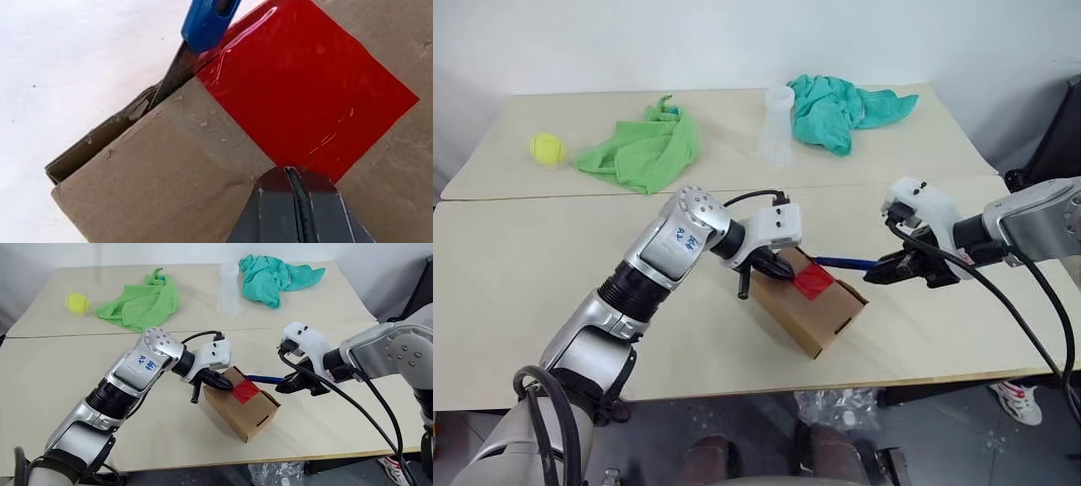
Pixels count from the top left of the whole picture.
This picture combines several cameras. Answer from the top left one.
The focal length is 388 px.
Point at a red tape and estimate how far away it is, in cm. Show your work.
Position in the image: (304, 88)
Edges: (239, 24), (366, 150)
Apparent size = √((366 − 239)² + (150 − 24)²) = 179 px
True size ≈ 5.4 cm
Distance = focal length × true size ÷ apparent size = 388 × 5.4 ÷ 179 = 11.7 cm
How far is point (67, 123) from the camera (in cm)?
15.9
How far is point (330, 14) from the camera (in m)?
0.118
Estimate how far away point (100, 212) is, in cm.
9.8
